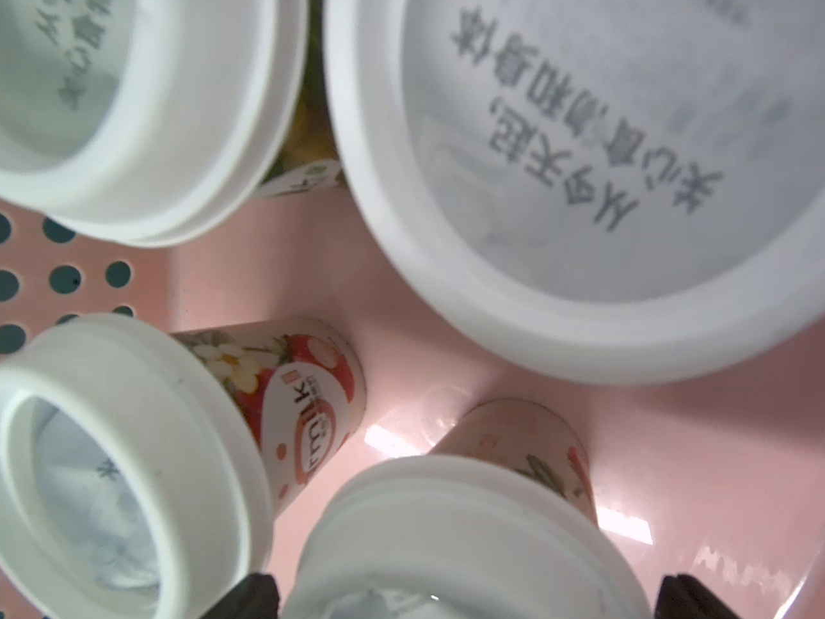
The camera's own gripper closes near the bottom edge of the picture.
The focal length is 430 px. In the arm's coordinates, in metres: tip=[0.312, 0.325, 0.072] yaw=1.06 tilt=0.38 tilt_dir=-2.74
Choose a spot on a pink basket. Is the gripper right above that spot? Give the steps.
Pink basket: pixel (776, 474)
Spot straight below the gripper: (458, 604)
Gap right in the picture: about 0.076 m
Gap up in the picture: about 0.015 m
Picture right, in the arm's axes = (cos(yaw), sin(yaw)) = (cos(1.06), sin(1.06)) = (0.489, 0.872)
Picture up, in the arm's axes = (-sin(yaw), cos(yaw)) = (-0.872, 0.489)
Move = gap right * picture right + gap up * picture up = 0.076 * (0.489, 0.872) + 0.015 * (-0.872, 0.489) = (0.024, 0.074) m
New position = tip + move = (0.312, 0.325) + (0.024, 0.074) = (0.336, 0.399) m
Length of the move = sqrt(0.024^2 + 0.074^2) = 0.078 m
Lined up (within 0.02 m)? 0.078 >= 0.02, so no
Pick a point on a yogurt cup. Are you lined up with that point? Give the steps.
Yogurt cup: pixel (141, 444)
Spot straight below the gripper: (458, 604)
Gap right in the picture: about -0.054 m
Gap up in the picture: about 0.039 m
Picture right, in the arm's axes = (cos(yaw), sin(yaw)) = (cos(1.06), sin(1.06)) = (0.489, 0.872)
Picture up, in the arm's axes = (-sin(yaw), cos(yaw)) = (-0.872, 0.489)
Move = gap right * picture right + gap up * picture up = -0.054 * (0.489, 0.872) + 0.039 * (-0.872, 0.489) = (-0.060, -0.028) m
New position = tip + move = (0.312, 0.325) + (-0.060, -0.028) = (0.252, 0.297) m
Length of the move = sqrt((-0.060)^2 + (-0.028)^2) = 0.066 m
Lined up (within 0.02 m)? 0.066 >= 0.02, so no
